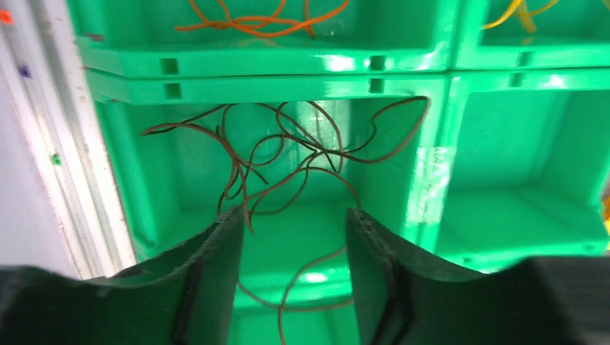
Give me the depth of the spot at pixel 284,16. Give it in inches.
Looks like 7.5 in.
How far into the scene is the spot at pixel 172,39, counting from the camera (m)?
I'd estimate 0.188 m.
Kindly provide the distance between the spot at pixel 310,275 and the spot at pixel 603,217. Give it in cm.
I get 23.1 cm.
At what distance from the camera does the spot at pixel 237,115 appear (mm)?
It's roughly 212 mm from the lens.
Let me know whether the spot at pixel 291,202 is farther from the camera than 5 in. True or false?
true
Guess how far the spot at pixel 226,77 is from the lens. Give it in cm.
Approximately 13.1 cm.
